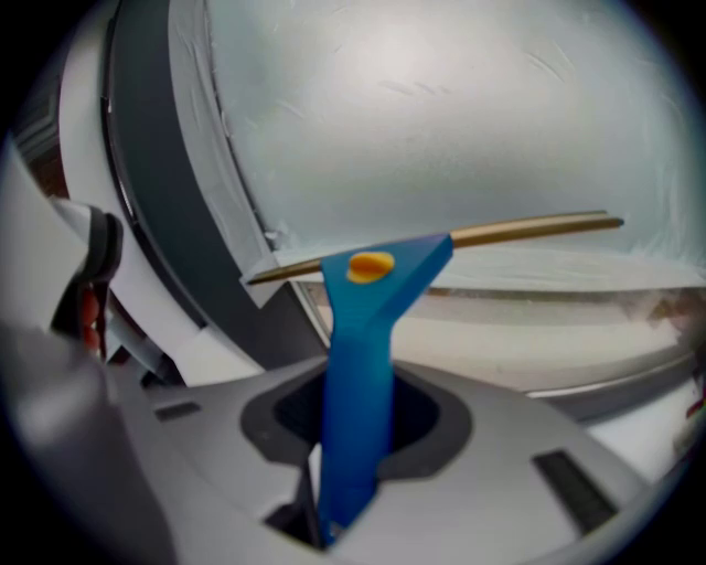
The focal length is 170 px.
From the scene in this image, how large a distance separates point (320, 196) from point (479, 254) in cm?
15.2

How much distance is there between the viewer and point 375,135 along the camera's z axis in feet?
0.324

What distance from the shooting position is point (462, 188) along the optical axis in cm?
9.9

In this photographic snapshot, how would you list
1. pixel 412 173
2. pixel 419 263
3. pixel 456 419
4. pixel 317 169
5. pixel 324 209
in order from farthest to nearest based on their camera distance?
pixel 324 209, pixel 317 169, pixel 412 173, pixel 419 263, pixel 456 419

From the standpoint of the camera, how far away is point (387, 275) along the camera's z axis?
0.293ft

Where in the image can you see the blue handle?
(357,376)

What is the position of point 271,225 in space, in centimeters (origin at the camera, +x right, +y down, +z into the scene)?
(-10.5, -6.7, 19.4)

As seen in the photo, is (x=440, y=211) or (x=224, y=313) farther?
(x=224, y=313)

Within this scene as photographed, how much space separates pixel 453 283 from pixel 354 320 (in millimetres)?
119

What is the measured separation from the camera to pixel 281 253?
216 mm

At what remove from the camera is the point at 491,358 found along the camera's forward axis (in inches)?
8.71

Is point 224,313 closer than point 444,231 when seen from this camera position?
No

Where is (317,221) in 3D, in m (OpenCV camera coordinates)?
(-0.039, -0.059, 0.166)

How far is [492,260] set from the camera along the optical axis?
119 millimetres

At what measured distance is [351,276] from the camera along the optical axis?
99 millimetres

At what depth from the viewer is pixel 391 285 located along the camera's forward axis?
3.30 inches

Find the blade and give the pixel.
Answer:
[530,228]

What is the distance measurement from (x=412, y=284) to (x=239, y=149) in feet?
0.751

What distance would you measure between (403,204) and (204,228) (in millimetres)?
197
